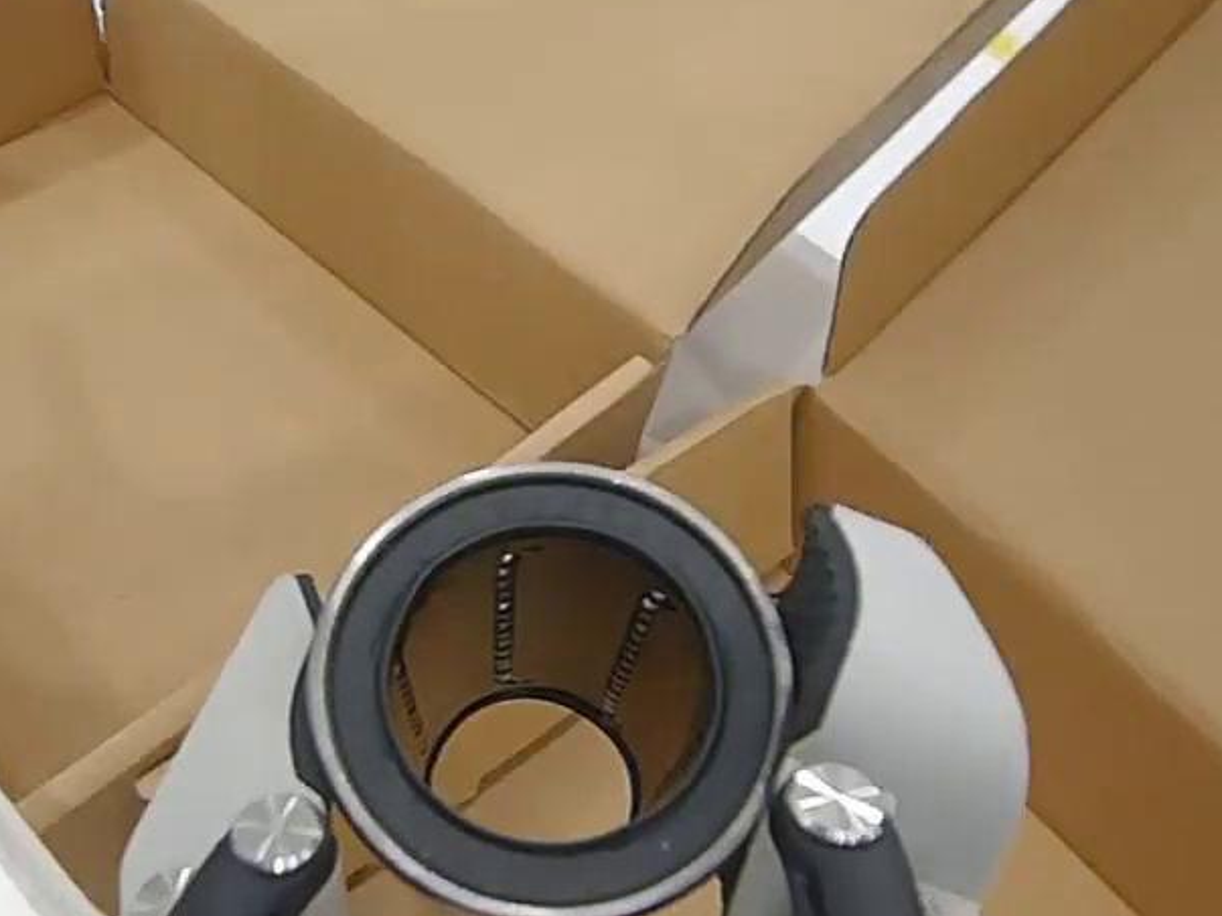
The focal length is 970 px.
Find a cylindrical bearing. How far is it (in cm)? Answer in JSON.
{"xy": [586, 590], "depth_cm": 11.6}
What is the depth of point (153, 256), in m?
0.38
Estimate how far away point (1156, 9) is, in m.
0.22
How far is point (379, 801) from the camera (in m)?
0.10
